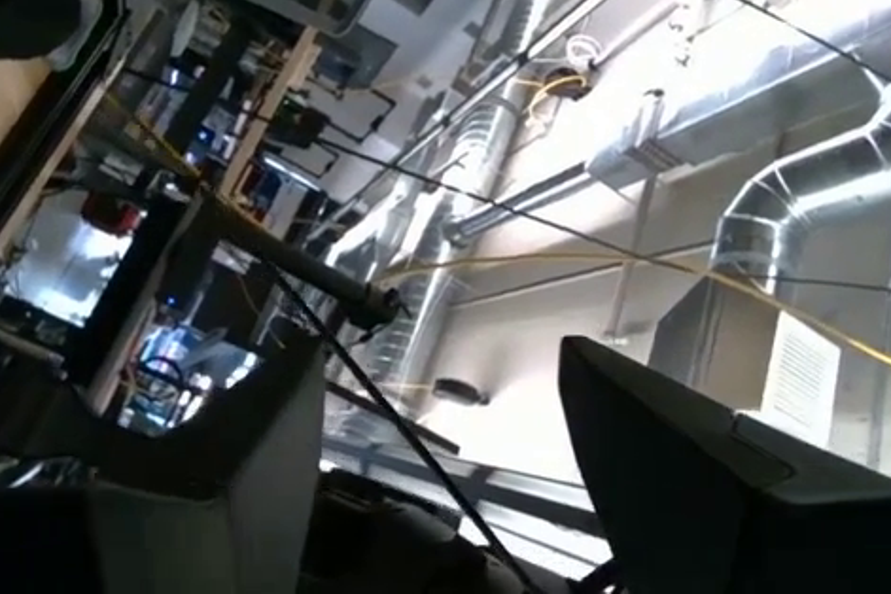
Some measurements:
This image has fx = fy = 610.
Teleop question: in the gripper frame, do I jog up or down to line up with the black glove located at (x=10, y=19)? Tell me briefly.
It's up.

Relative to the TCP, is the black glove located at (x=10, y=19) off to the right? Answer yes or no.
No

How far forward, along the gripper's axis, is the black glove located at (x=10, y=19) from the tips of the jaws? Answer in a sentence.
The approach depth from the fingertips to the black glove located at (x=10, y=19) is about 0.337 meters.

